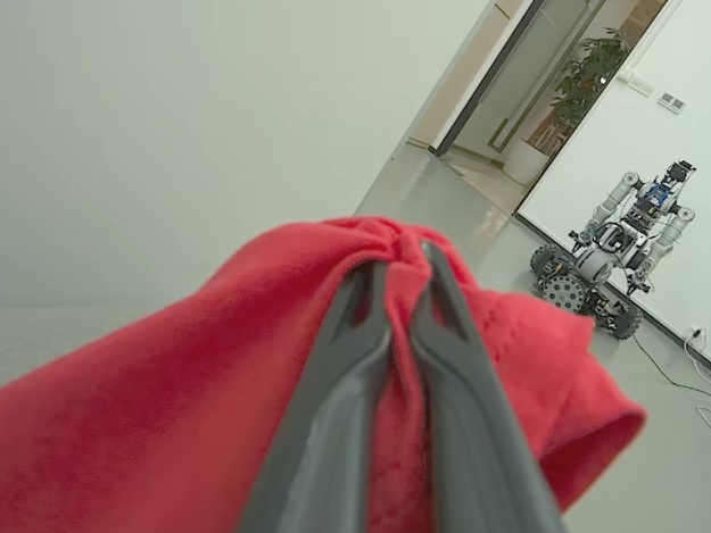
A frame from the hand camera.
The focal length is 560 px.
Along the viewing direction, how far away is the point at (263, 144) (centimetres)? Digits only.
100.0
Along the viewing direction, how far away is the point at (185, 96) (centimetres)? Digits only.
83.1
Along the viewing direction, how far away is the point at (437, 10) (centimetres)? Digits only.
104.4
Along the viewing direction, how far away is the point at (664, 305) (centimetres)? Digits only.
350.9
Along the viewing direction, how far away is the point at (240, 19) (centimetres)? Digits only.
79.7
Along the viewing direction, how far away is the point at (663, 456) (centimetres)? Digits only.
226.6
